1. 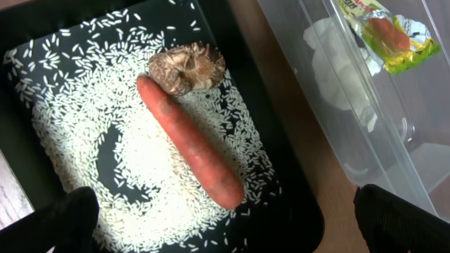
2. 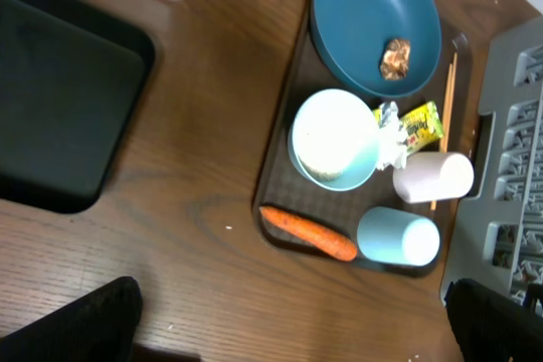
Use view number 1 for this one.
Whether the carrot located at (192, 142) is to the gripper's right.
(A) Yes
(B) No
(B)
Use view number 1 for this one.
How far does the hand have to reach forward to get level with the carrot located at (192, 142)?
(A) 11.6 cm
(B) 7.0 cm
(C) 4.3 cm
(A)
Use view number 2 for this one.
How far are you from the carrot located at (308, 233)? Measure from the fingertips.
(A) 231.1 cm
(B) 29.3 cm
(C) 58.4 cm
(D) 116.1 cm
(B)
